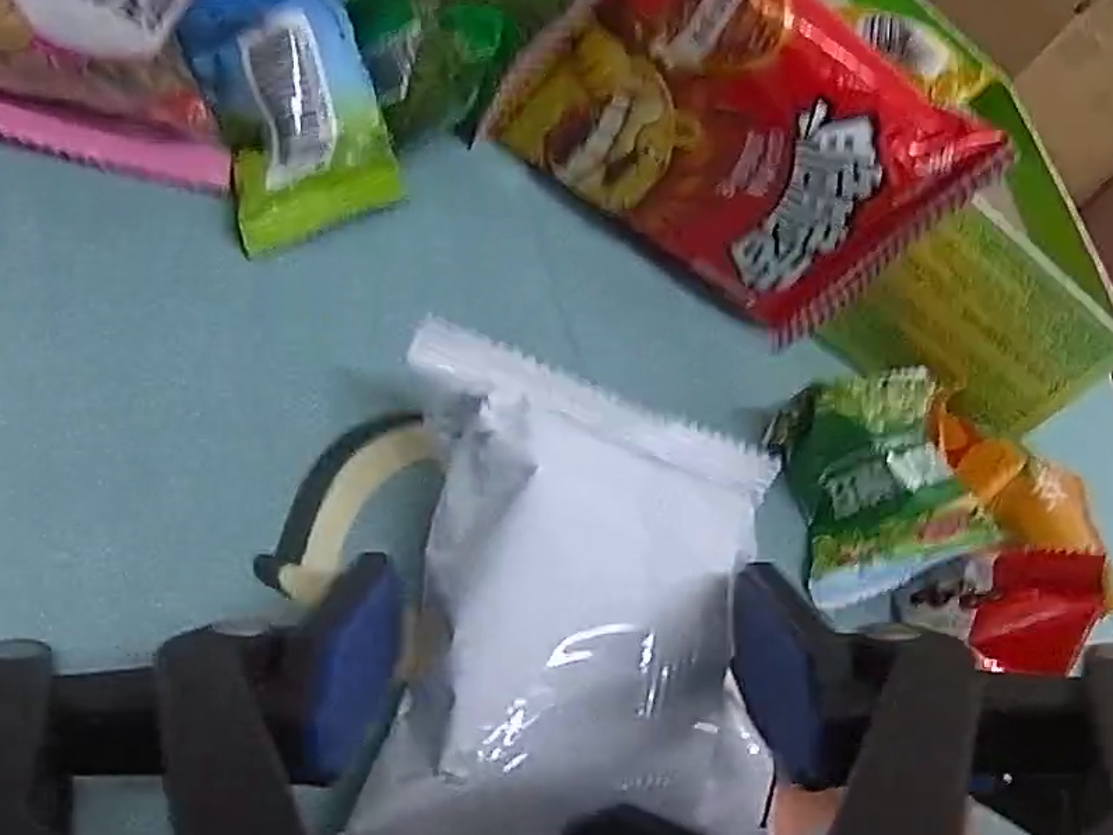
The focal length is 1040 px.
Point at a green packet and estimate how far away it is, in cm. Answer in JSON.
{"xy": [889, 514], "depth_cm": 24.2}
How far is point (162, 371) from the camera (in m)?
0.171
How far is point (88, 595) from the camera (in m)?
0.138
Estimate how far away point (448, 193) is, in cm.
25.3
